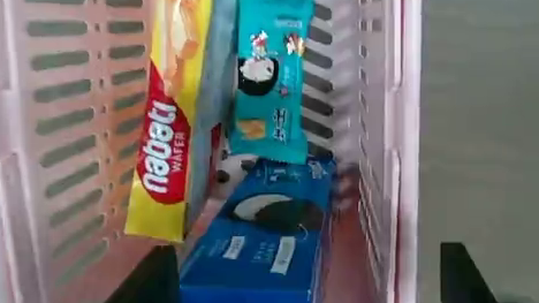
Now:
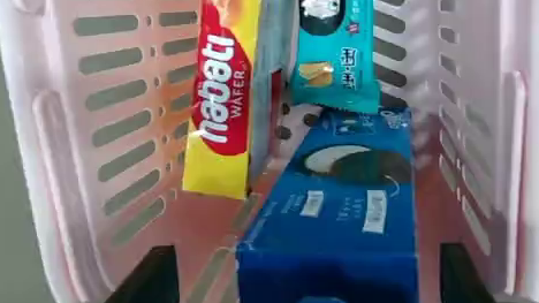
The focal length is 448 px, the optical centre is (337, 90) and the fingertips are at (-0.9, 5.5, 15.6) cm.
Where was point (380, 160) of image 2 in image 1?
[297, 209]
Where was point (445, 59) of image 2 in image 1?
[362, 120]
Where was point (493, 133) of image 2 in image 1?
[382, 194]
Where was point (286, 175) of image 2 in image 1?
[217, 220]
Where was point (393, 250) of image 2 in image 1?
[292, 288]
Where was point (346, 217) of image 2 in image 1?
[259, 260]
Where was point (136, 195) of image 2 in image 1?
[82, 238]
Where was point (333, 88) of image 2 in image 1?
[266, 141]
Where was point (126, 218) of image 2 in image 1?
[71, 259]
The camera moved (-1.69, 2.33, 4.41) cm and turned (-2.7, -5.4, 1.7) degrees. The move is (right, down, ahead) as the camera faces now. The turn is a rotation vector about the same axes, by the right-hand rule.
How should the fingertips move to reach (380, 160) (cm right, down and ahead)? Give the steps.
Same point in image 1: (297, 209)
Lens distortion: small
Without the rotation = (297, 209) rotated by (2.7, 5.4, -1.7) degrees = (343, 187)
Parallax in x = 343 - 380 = -37 px
Pixels from centre = 343 - 337 = 6 px
Depth = (focal length * move right - pixels from centre * move ahead) / parallax = (448 * (-1.69) - 6 * 4.41) / (-37) = (-757.12 - 26.46) / (-37) = -783.58 / (-37) = 21.2 cm
Right of the camera = (x - centre x) * depth / focal length = (380 - 337) * 21.2 / 448 = 2.0 cm
Down from the camera = (y - centre y) * depth / focal length = (160 - 90) * 21.2 / 448 = 3.3 cm
From the fingertips = (right, down, depth) - fingertips = (2.0, 3.3, 21.2) - (-0.9, 5.5, 15.6) = (2.9, -2.2, 5.6) cm
Would closing now pinch that exact spot? no
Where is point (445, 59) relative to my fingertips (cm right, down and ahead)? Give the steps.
Same point in image 1: (362, 120)
Lens distortion: small
Without the rotation = (362, 120) rotated by (2.7, 5.4, -1.7) degrees = (405, 98)
Parallax in x = 405 - 445 = -40 px
Pixels from centre = 405 - 337 = 68 px
Depth = (focal length * move right - pixels from centre * move ahead) / parallax = (448 * (-1.69) - 68 * 4.41) / (-40) = (-757.12 - 299.88) / (-40) = -1057 / (-40) = 26.4 cm
Right of the camera = (x - centre x) * depth / focal length = (445 - 337) * 26.4 / 448 = 6.4 cm
Down from the camera = (y - centre y) * depth / focal length = (59 - 90) * 26.4 / 448 = -1.8 cm
From the fingertips = (right, down, depth) - fingertips = (6.4, -1.8, 26.4) - (-0.9, 5.5, 15.6) = (7.3, -7.3, 10.8) cm
Would closing now pinch that exact spot? no
